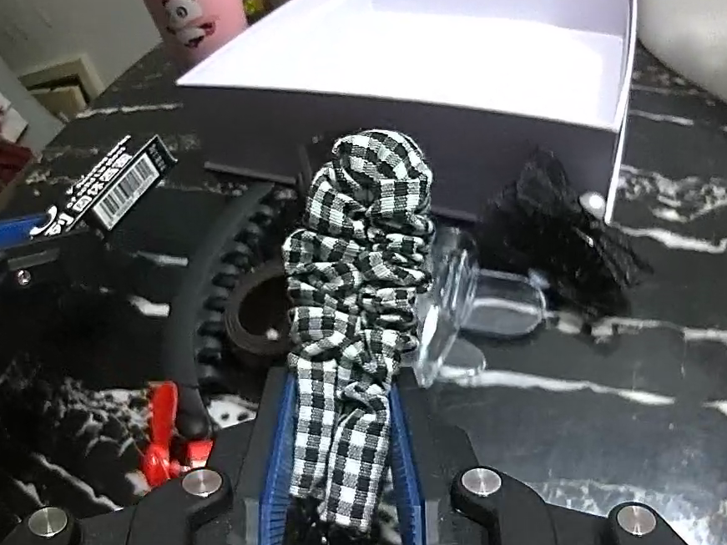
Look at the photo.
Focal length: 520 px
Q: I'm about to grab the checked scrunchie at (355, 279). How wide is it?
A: 1.1 inches
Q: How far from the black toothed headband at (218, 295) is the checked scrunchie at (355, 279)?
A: 4.1 inches
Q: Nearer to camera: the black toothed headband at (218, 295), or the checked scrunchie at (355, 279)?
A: the checked scrunchie
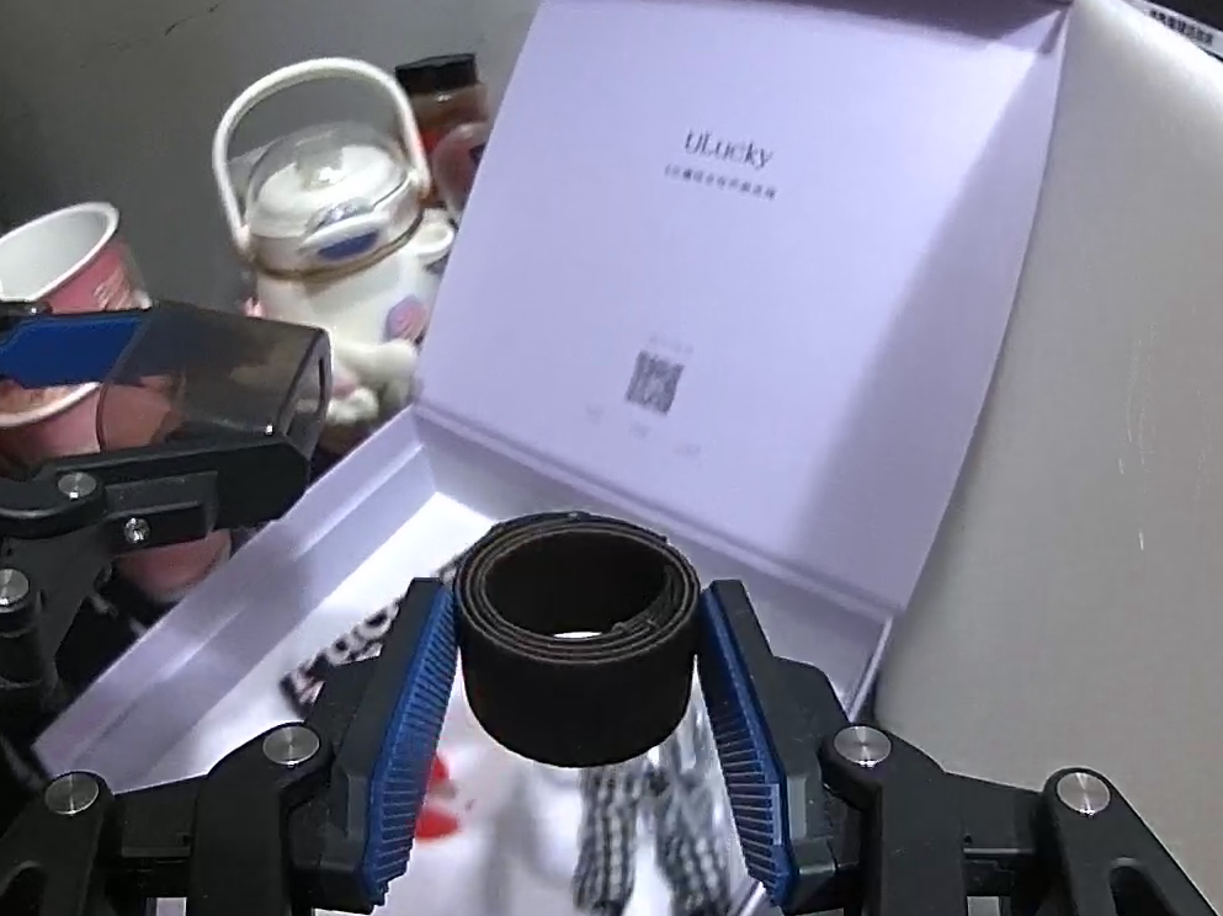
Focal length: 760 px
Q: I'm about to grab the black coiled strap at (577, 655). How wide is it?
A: 1.5 inches
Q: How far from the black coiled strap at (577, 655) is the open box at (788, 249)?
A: 7.4 inches
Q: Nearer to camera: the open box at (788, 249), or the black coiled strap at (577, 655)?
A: the black coiled strap
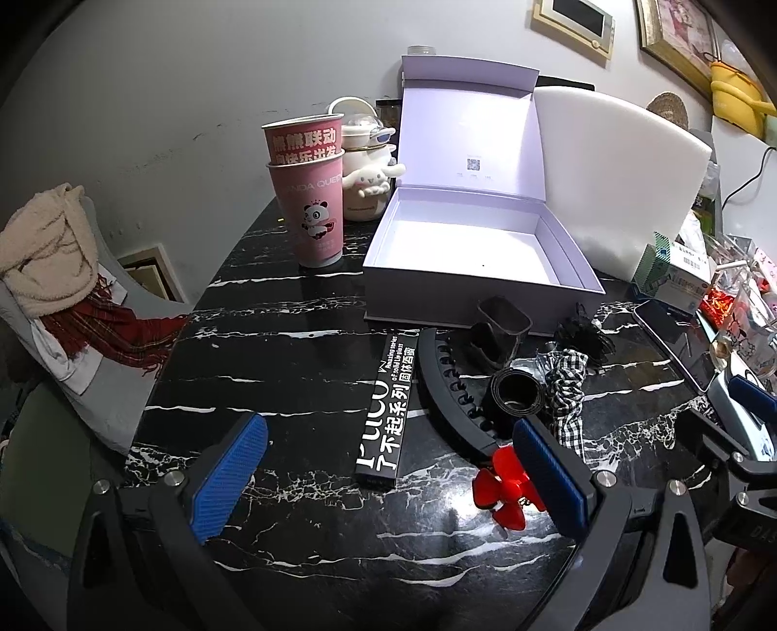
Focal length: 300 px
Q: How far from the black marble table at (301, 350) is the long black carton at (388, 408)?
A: 4.2 inches
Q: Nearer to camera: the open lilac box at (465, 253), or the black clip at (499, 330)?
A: the black clip
